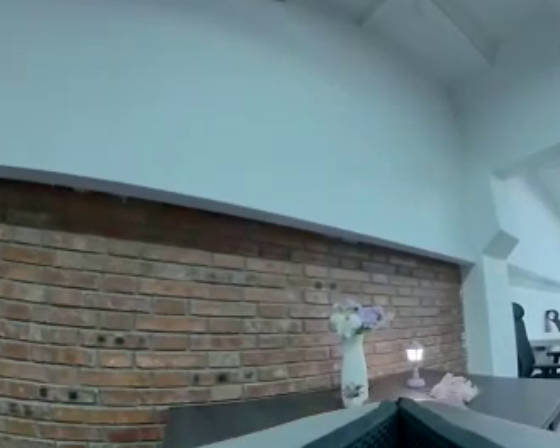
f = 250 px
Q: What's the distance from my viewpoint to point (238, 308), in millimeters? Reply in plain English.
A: Point (238, 308) sits 953 millimeters from the camera.
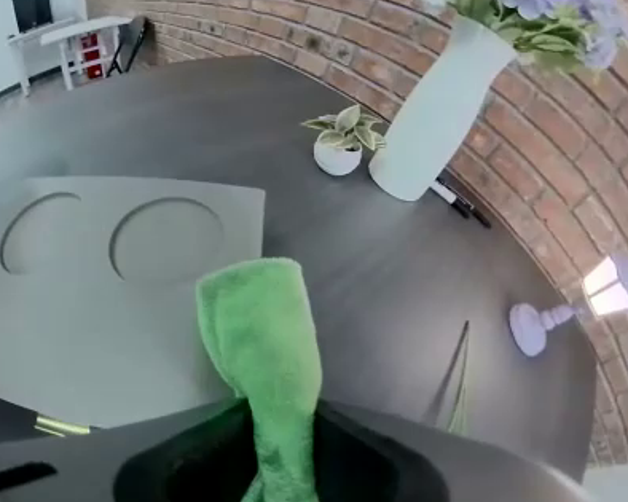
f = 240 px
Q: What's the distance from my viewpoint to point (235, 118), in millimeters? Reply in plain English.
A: Point (235, 118) sits 354 millimeters from the camera.
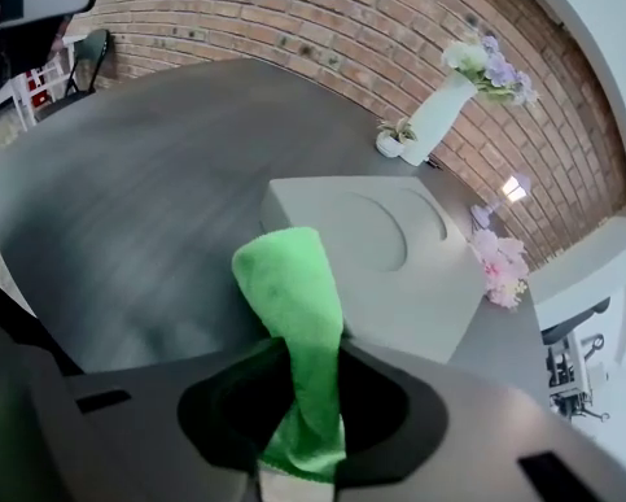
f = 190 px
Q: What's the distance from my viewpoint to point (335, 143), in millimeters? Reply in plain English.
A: Point (335, 143) sits 325 millimeters from the camera.
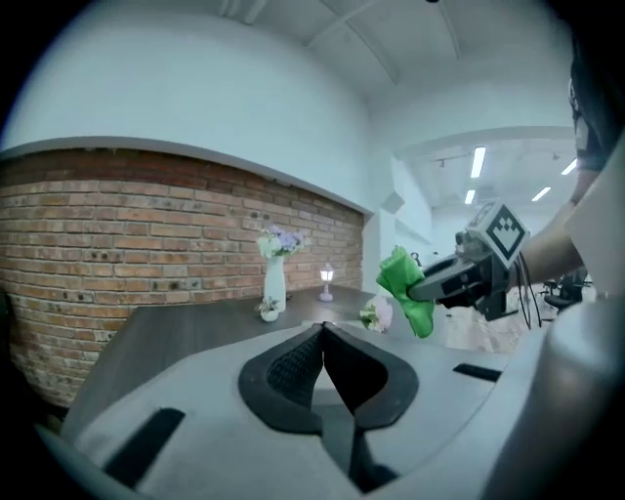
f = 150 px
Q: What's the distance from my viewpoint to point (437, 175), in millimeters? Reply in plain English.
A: Point (437, 175) sits 2741 millimeters from the camera.
